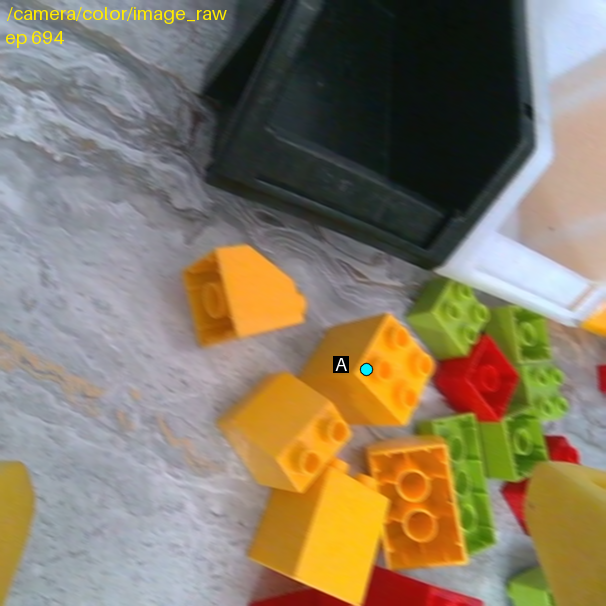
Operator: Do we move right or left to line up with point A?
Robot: right
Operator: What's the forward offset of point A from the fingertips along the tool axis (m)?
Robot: 0.087
